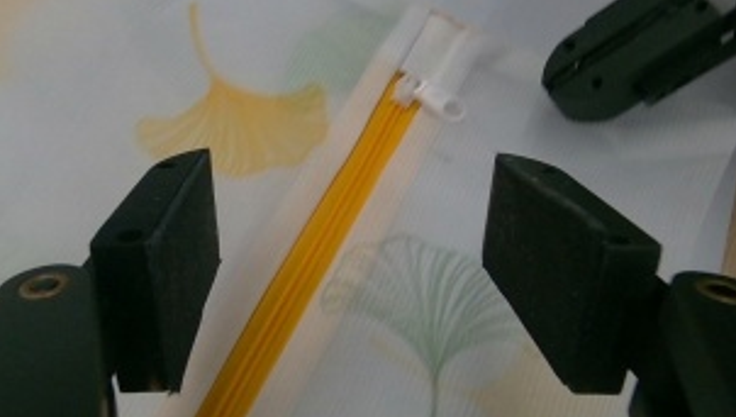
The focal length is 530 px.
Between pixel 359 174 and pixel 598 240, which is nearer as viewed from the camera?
pixel 598 240

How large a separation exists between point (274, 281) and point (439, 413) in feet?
0.17

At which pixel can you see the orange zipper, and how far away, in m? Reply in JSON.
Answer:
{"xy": [313, 279], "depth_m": 0.139}

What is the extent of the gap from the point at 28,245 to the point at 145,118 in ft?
0.15

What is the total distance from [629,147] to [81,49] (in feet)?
0.58

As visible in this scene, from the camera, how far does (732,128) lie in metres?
0.20

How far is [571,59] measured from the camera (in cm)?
15.3

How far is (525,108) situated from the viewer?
18.0cm

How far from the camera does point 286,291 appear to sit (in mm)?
136

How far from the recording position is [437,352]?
0.14m

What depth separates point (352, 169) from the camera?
15.6 cm

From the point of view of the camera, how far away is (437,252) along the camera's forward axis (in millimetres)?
151

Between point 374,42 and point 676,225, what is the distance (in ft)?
0.37

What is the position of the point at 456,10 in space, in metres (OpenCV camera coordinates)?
(0.032, -0.071, 0.194)

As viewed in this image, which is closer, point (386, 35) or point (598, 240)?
point (598, 240)

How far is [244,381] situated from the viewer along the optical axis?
0.12 meters

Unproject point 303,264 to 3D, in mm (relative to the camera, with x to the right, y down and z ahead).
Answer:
(-17, 15, 140)
